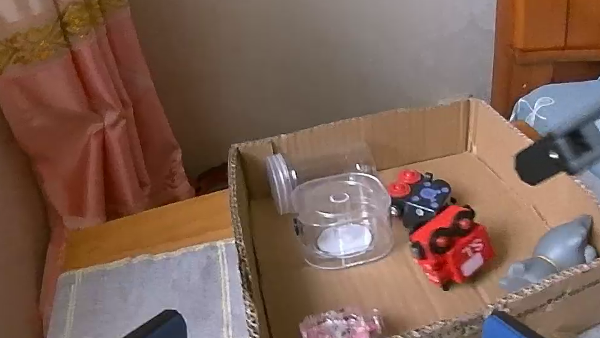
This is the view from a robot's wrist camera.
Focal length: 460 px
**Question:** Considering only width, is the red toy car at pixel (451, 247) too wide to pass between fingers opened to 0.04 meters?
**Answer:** yes

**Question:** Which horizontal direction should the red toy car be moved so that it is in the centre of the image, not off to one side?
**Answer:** left

